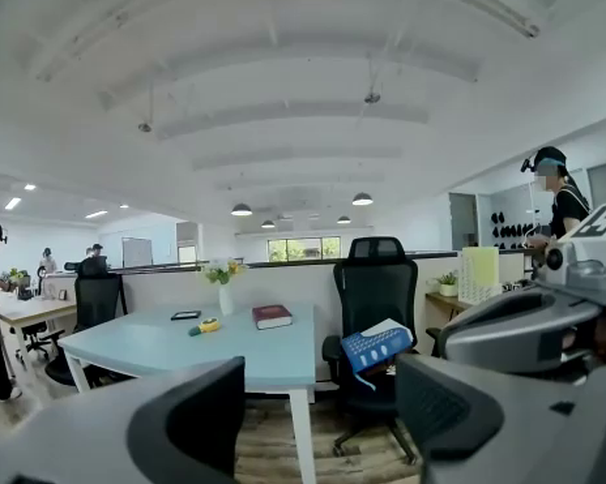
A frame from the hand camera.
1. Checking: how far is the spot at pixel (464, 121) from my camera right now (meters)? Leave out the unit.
2.33
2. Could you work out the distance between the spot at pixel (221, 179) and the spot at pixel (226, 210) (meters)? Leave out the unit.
1.27
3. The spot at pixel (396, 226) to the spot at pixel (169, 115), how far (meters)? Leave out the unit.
5.71
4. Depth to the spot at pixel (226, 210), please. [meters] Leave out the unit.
6.22
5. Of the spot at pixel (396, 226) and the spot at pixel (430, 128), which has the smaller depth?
spot at pixel (430, 128)
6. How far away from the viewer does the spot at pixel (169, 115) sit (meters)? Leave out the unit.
2.97
